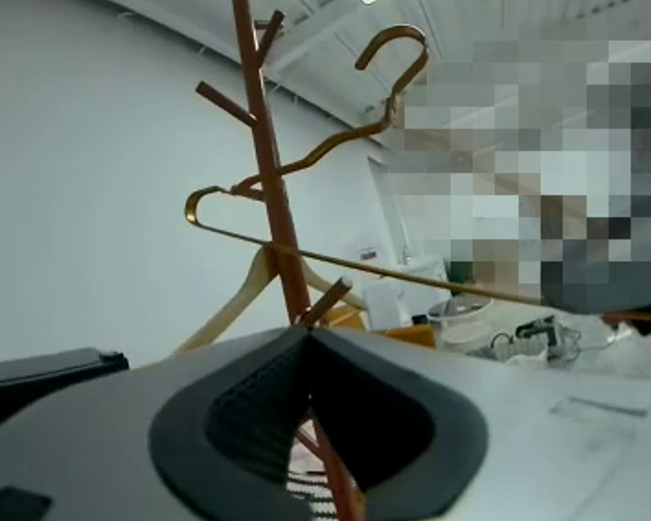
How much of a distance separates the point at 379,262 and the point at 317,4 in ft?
7.22

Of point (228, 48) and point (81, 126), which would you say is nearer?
point (81, 126)

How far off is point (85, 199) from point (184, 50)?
1202 millimetres

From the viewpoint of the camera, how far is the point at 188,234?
129.4cm

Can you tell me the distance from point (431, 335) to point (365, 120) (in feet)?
8.55

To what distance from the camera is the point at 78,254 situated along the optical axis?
2.774ft

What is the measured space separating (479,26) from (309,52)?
1.68 meters

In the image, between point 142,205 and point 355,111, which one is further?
point 355,111

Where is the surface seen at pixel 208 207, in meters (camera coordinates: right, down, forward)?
(-0.640, -0.275, 1.418)

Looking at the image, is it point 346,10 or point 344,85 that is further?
point 344,85

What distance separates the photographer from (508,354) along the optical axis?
1463 mm

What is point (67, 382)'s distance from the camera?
486mm

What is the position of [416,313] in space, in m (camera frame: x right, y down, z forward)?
(1.088, 0.661, 3.379)

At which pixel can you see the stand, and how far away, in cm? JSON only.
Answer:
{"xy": [267, 162], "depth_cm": 34.5}

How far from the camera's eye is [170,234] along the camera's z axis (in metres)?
1.21

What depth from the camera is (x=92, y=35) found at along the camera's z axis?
2.663ft

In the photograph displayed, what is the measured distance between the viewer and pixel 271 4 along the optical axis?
4.308 feet

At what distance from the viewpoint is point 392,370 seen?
0.08 m

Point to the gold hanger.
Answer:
[335,140]
